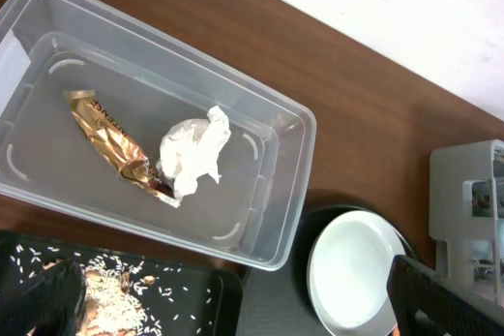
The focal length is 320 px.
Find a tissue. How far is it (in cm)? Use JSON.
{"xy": [195, 138], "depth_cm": 36.3}
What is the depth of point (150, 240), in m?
0.368
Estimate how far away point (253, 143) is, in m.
0.442
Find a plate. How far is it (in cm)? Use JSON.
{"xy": [357, 247], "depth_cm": 48.4}
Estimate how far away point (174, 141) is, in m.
0.358
